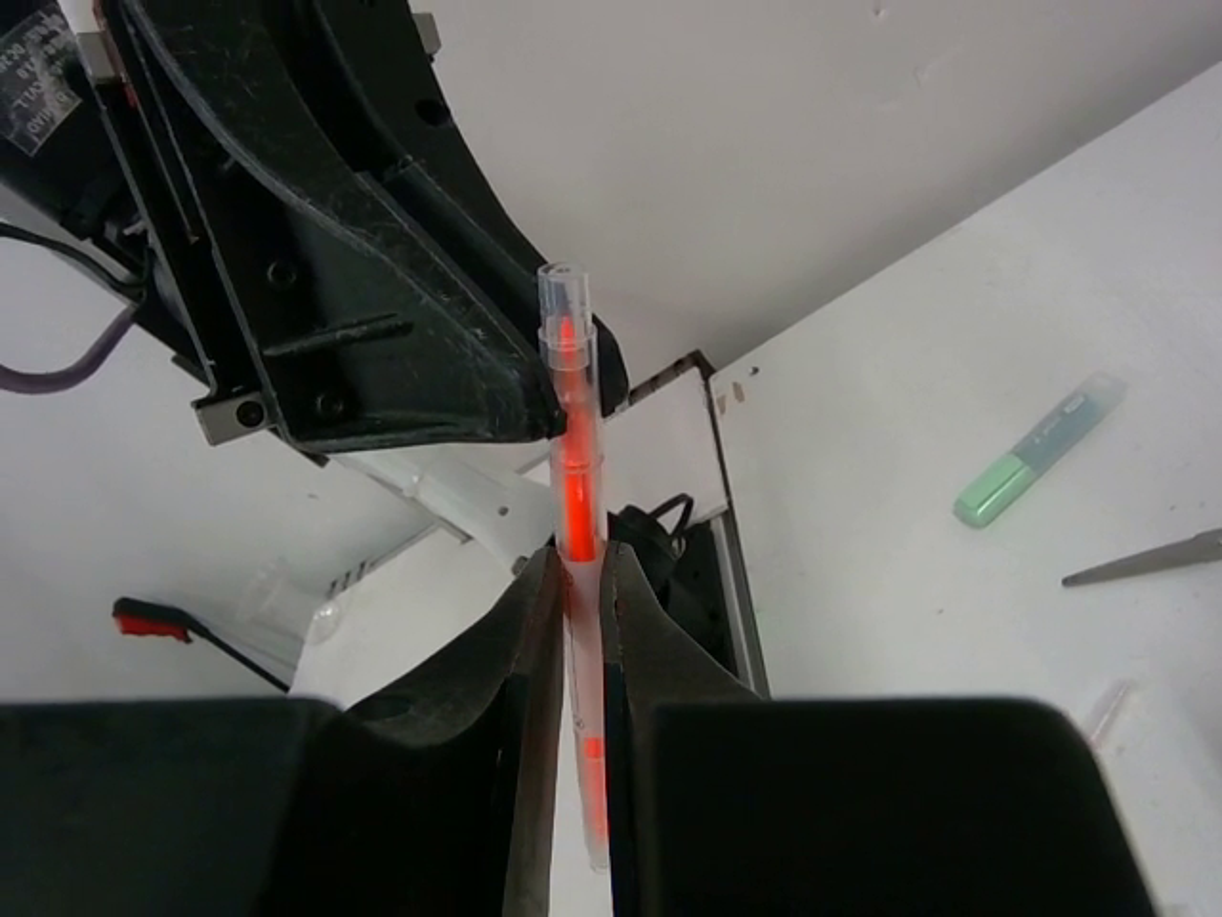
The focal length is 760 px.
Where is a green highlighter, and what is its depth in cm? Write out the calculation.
Pixel: (1007, 478)
Opposite edges: (961, 520), (1118, 378)
Size in pixels = √((1118 - 961)² + (520 - 378)²) = 212 px
Physical size ≈ 12.6 cm
Depth = focal length · physical size / size in pixels = 760 · 12.6 / 212 = 45.2 cm
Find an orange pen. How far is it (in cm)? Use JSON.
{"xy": [566, 333], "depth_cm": 12.5}
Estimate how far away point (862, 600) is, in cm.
47.2
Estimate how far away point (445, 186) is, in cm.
14.7
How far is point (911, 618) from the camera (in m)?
0.443
